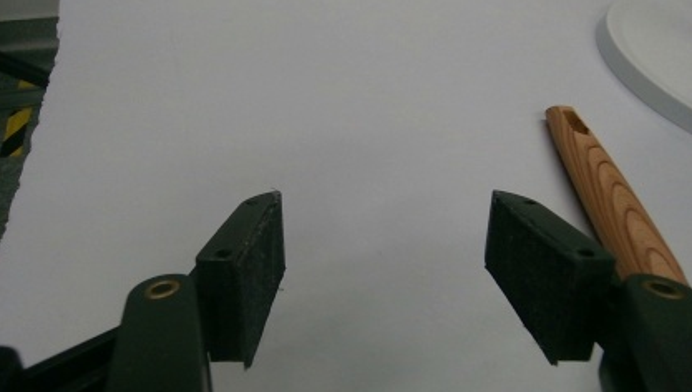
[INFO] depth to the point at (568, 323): 6.9 cm.
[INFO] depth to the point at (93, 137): 17.9 cm.
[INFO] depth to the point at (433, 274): 14.7 cm.
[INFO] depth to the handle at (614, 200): 15.6 cm.
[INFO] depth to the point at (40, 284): 13.5 cm.
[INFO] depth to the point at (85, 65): 21.1 cm.
